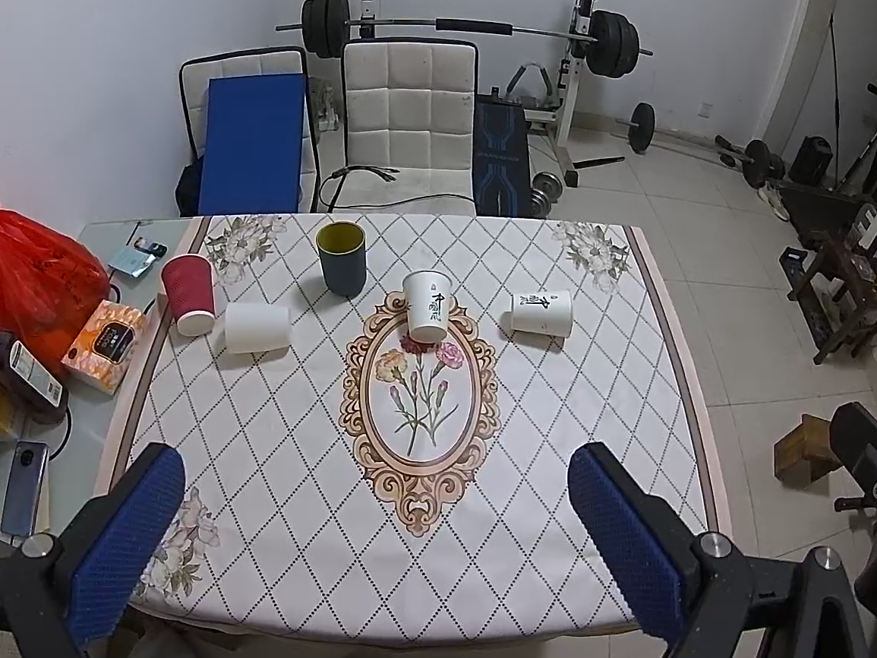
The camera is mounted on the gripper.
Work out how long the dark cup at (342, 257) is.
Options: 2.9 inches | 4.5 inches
4.5 inches

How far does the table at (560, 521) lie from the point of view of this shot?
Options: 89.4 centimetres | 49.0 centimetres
49.0 centimetres

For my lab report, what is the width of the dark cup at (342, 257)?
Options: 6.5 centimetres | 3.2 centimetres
6.5 centimetres

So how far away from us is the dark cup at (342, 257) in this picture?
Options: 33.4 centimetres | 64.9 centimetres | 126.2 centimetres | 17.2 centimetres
64.9 centimetres

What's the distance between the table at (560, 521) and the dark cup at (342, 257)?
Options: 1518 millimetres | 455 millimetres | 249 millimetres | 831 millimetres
455 millimetres

